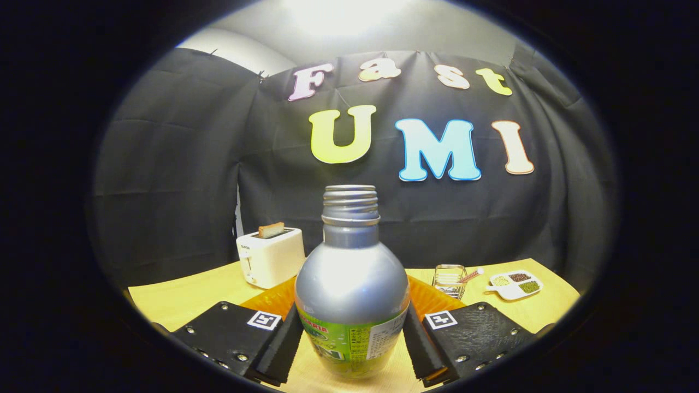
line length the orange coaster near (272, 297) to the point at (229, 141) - 107.9 cm
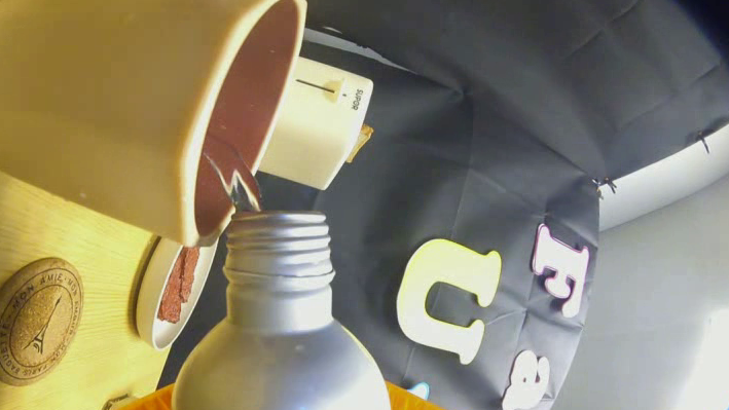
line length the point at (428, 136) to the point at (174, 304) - 76.9 cm
